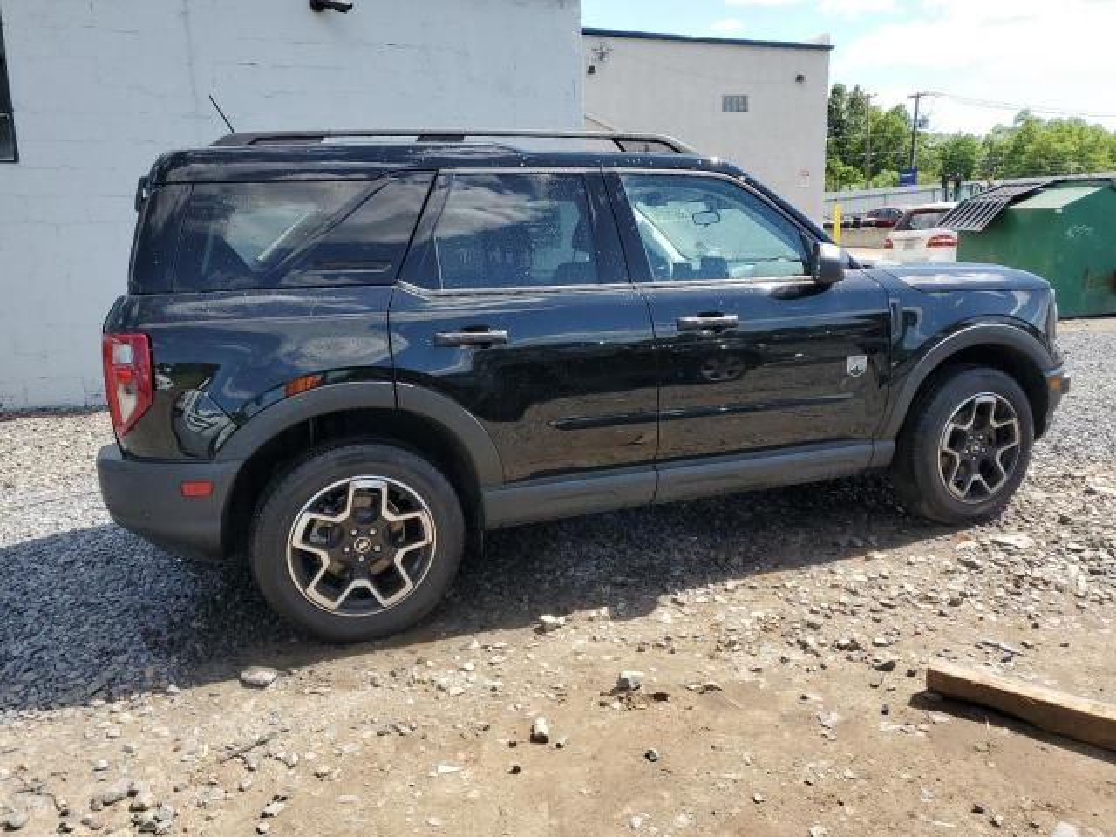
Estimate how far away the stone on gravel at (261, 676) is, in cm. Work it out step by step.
Edge pixels: (239, 676), (276, 678)
Physical span ≈ 13.8 cm
Span in pixels = √((276 − 239)² + (678 − 676)²) = 37 px
Focal length ≈ 920 px
Depth = focal length × physical span / span in pixels = 920 × 13.8 / 37 = 343.1 cm
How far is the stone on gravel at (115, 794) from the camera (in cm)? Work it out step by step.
Edge pixels: (98, 804), (132, 782)
Physical span ≈ 11.8 cm
Span in pixels = √((132 − 98)² + (804 − 782)²) = 40 px
Depth = focal length × physical span / span in pixels = 920 × 11.8 / 40 = 271.4 cm
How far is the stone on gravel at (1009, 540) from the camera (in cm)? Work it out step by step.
Edge pixels: (991, 541), (1033, 541)
Physical span ≈ 20.3 cm
Span in pixels = 1033 − 991 = 42 px
Depth = focal length × physical span / span in pixels = 920 × 20.3 / 42 = 444.7 cm
